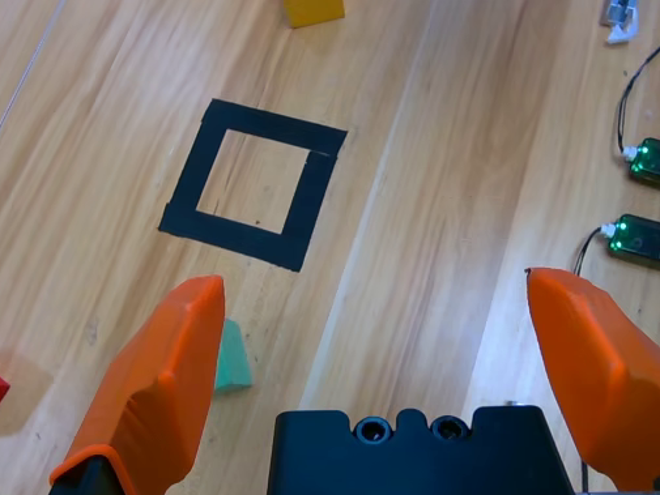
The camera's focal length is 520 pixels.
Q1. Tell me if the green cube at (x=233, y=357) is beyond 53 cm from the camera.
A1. no

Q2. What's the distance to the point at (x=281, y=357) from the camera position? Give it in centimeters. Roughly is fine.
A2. About 31 cm from the camera.

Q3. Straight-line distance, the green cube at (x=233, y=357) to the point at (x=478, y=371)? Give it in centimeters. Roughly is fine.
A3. About 14 cm apart.

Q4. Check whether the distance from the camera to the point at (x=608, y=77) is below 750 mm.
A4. yes

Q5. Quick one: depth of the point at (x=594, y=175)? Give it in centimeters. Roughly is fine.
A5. Maybe 32 cm.

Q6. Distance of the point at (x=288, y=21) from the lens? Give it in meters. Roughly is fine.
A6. The camera is 0.38 m from the point at (x=288, y=21).

